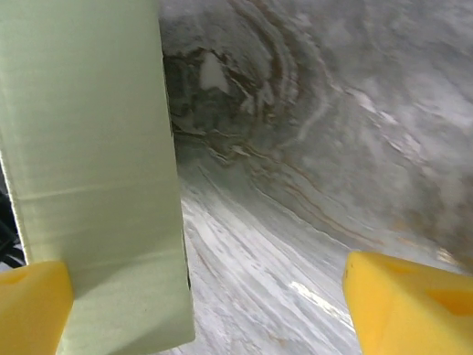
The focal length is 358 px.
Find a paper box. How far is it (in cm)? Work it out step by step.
Location: (80, 154)
Opposite edges: (4, 175), (175, 155)
Apparent size = √((175 - 4)² + (175 - 155)²) = 172 px
Actual size ≈ 4.1 cm
Depth = focal length × actual size / apparent size = 358 × 4.1 / 172 = 8.5 cm
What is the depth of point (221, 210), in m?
0.18
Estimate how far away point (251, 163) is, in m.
0.15
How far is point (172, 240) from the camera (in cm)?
9.7
